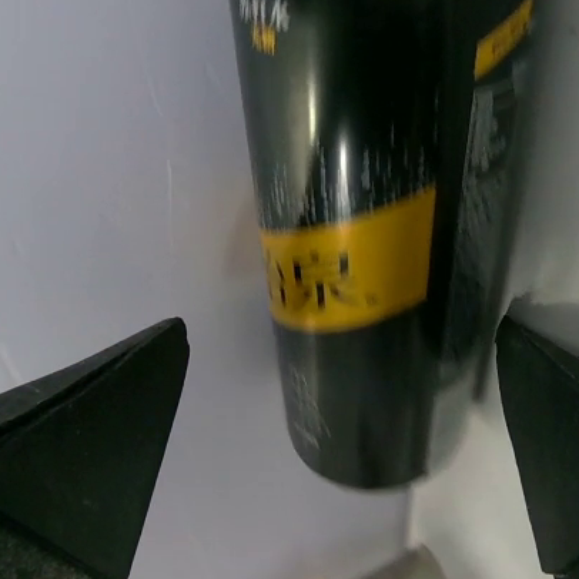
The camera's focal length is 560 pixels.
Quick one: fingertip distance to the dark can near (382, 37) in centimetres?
approximately 8.6 centimeters

